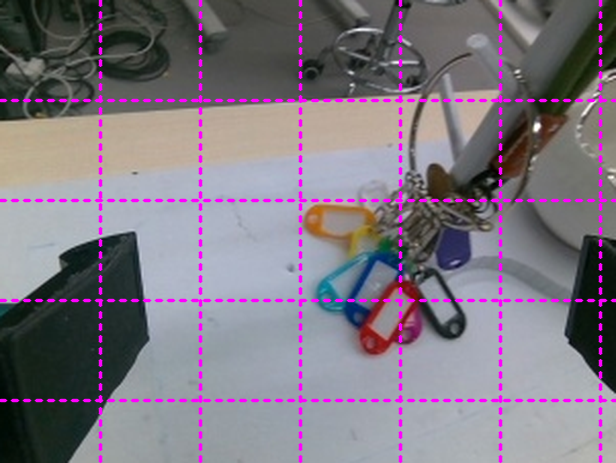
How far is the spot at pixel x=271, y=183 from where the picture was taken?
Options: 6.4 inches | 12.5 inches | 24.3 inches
12.5 inches

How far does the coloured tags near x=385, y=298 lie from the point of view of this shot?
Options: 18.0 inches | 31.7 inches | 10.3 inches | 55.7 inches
10.3 inches

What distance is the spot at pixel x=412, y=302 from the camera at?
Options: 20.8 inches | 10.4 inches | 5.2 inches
10.4 inches

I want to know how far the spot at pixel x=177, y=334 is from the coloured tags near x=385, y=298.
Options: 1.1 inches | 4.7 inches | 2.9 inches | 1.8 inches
4.7 inches

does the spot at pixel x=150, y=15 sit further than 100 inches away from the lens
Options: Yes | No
No

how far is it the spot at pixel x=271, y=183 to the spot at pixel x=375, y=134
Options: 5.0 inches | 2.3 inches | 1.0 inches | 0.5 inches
5.0 inches

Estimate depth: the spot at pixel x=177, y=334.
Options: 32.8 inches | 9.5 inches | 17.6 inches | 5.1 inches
9.5 inches

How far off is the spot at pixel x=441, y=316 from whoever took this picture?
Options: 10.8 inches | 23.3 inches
10.8 inches

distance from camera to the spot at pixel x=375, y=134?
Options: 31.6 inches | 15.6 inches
15.6 inches

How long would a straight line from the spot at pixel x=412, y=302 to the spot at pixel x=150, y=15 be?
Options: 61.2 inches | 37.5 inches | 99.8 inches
61.2 inches

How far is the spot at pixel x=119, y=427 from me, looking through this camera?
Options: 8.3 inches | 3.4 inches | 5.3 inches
8.3 inches

